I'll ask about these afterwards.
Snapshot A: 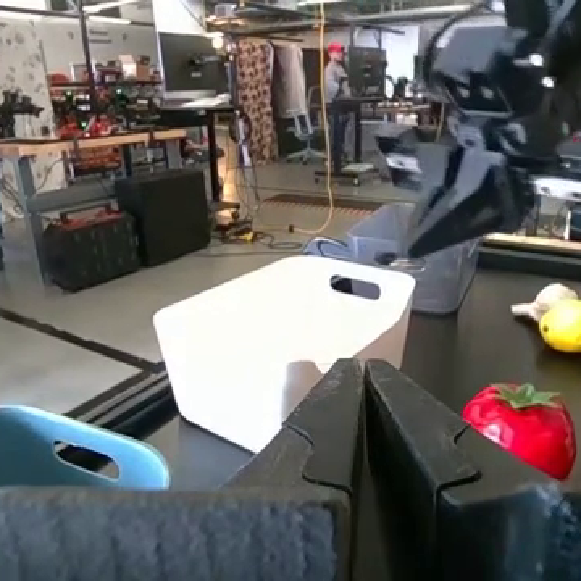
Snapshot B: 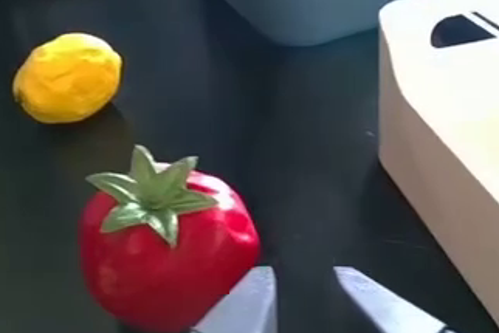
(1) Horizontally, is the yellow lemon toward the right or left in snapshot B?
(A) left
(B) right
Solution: (A)
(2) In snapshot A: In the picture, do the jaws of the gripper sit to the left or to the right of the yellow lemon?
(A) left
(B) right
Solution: (A)
